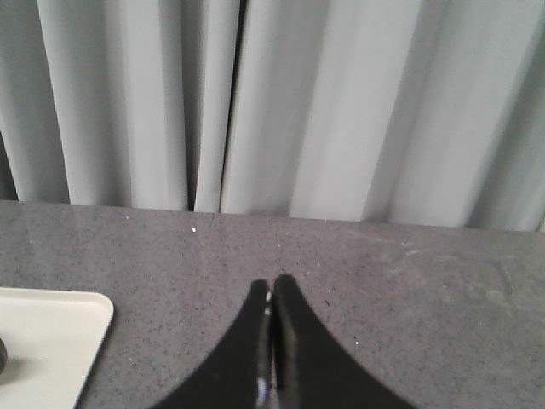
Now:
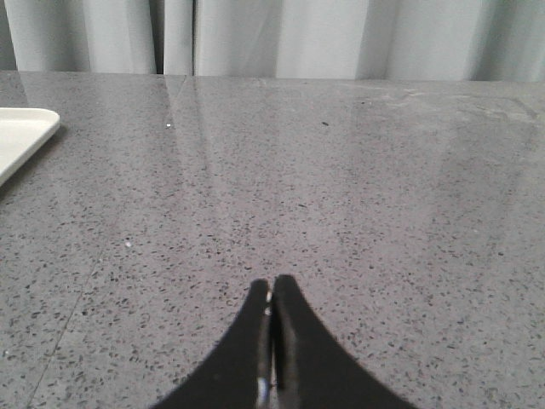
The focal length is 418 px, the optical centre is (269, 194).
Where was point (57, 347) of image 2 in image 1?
out of view
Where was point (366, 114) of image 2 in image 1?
[364, 287]
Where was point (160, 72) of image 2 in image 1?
[191, 210]
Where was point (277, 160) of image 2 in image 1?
hidden
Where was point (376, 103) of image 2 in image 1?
[375, 267]
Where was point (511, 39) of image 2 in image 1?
[504, 192]
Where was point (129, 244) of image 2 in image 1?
out of view
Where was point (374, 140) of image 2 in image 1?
[366, 333]
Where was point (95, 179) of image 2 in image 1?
[142, 391]
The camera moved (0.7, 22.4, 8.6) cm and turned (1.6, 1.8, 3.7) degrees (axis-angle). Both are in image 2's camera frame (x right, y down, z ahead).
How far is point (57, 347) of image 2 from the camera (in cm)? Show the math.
Match in image 1: out of view, so can't triangulate
Depth by eye ≈ 18.6 cm
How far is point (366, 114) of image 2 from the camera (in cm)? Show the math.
Match in image 1: (364, 287)
Lens distortion: small
Without the rotation = (364, 287) rotated by (-1.6, -1.8, -3.7) degrees = (357, 293)
Shift in y = 293 - 114 = 179 px
Pixels from centre = 293 - 194 = 99 px
Depth = (focal length × move down - pixels from centre × move ahead) / shift = (418 × 22.4 - 99 × 8.6) / 179 = (9363.2 - 851.4) / 179 = 8511.8 / 179 = 47.6 cm
